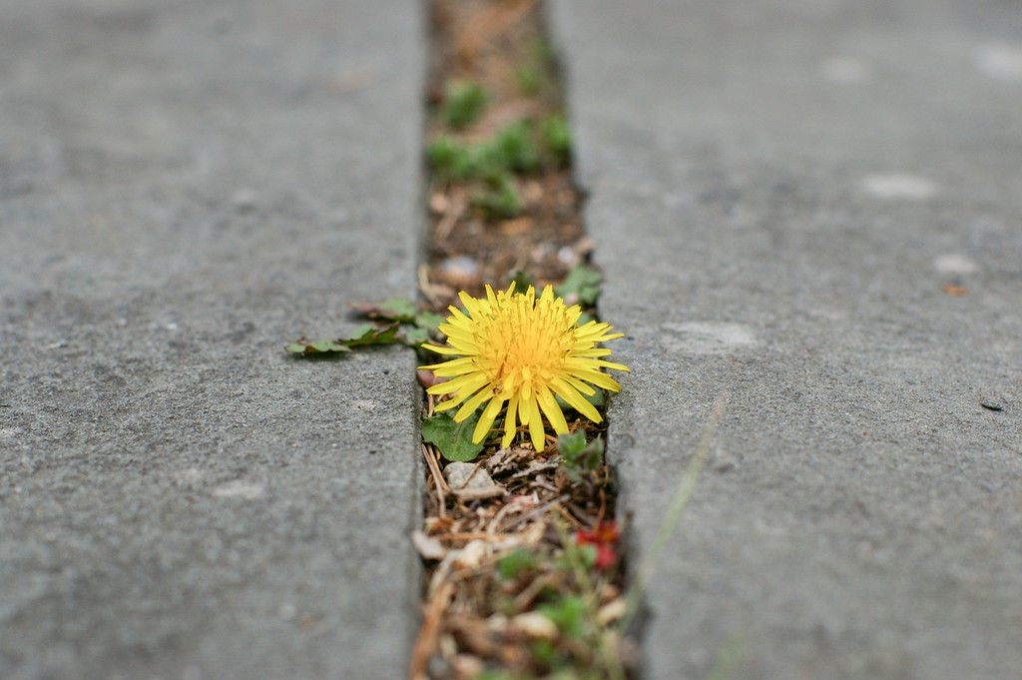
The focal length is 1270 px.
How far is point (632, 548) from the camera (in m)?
0.203
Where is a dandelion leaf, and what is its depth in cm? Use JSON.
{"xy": [452, 435], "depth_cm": 23.2}
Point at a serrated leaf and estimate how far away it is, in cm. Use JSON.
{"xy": [389, 310], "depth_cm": 25.7}
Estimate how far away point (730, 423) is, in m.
0.226
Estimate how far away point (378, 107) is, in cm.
34.9
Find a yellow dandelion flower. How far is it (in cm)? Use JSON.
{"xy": [520, 361], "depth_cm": 22.5}
